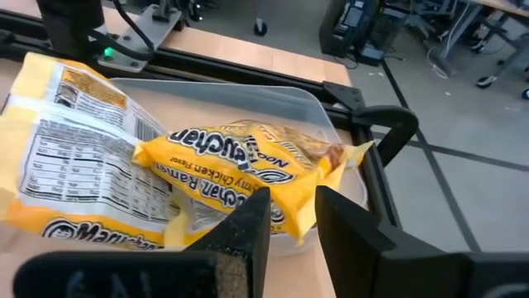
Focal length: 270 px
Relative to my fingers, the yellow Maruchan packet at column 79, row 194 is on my left.
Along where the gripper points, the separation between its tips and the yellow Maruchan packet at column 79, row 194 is 2 centimeters.
